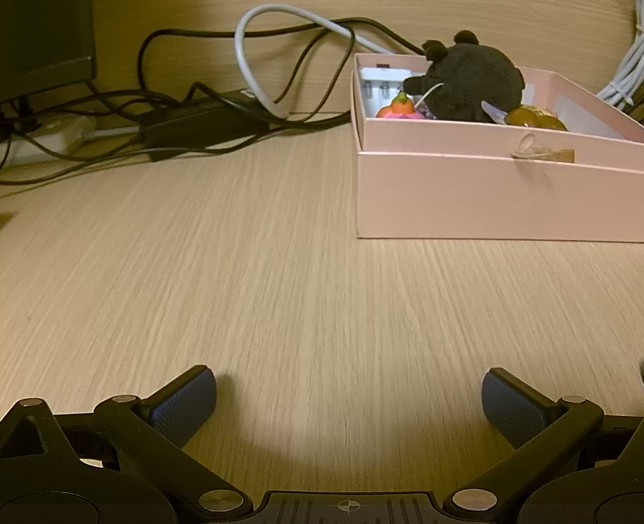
Q1. How far into the scene is the point at (x=152, y=451), counting from the camera?
A1. about 7.4 cm

Q2. Camera distance of the point at (x=499, y=475)?
A2. about 6.5 cm

Q3. Compute the norm of the vector from the point at (x=398, y=327) to the point at (x=499, y=475).
A3. about 11.7 cm

Q4. What is the distance between the camera and the point at (x=398, y=327)?
A4. about 18.1 cm

Q5. From this vantage point, how far off is the point at (x=147, y=467)?
A5. about 6.8 cm

Q6. Between the point at (x=152, y=451) and the point at (x=239, y=218), how far is it?
A6. about 19.5 cm

Q7. Judging from the image, how far is the point at (x=100, y=227) from the point at (x=147, y=467)?
A7. about 22.8 cm

